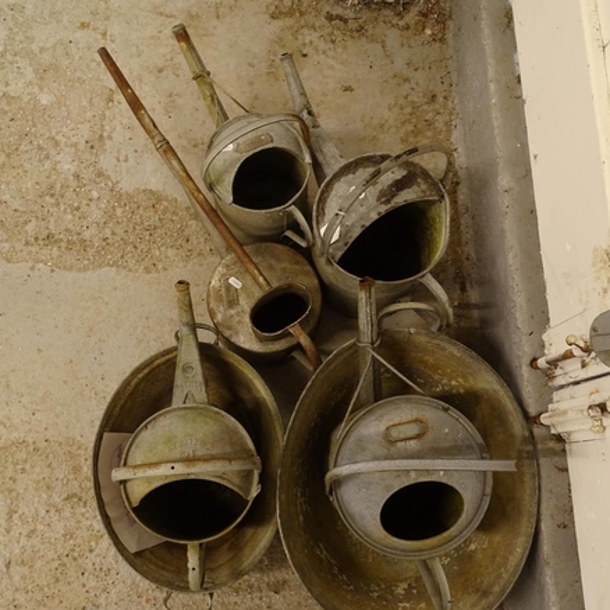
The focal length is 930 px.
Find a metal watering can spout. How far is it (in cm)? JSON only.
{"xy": [315, 128], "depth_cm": 177.1}
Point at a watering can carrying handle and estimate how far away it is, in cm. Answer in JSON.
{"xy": [369, 183], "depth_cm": 160.0}
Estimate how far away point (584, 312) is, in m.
1.544
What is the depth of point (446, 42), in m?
2.045
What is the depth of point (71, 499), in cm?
184.1
